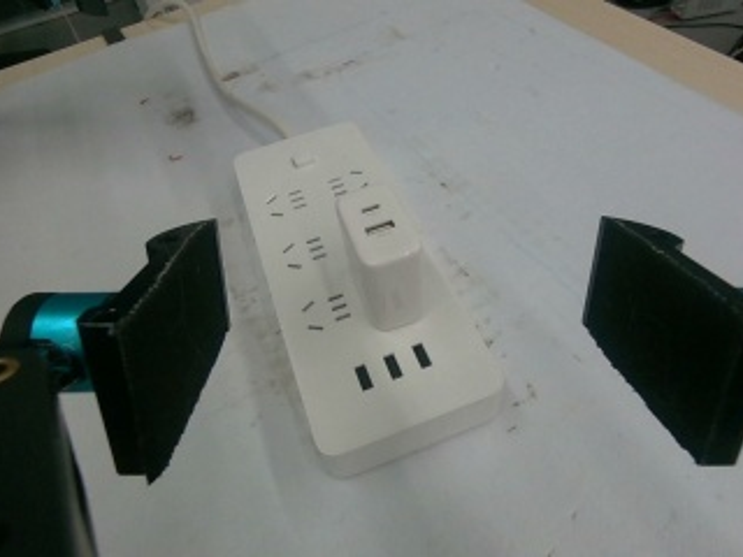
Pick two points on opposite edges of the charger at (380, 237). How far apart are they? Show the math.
Actual size ~ 6.5 cm
Edges: (364, 188), (409, 324)
Size in pixels = sqrt((409 - 364)**2 + (324 - 188)**2) = 143 px
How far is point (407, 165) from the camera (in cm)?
35.1
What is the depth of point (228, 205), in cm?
34.7
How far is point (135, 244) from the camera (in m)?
0.332
